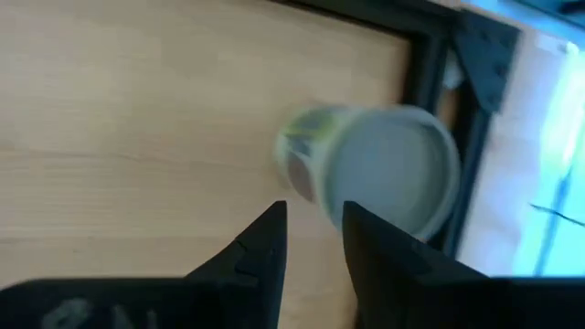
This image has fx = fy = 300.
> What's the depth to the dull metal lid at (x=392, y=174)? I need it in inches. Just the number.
5
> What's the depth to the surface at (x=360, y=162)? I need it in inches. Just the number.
5
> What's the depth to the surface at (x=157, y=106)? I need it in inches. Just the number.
6
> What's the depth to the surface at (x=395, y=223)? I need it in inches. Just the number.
5
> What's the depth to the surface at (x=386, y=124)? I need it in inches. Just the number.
5
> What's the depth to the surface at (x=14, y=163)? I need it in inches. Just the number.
6
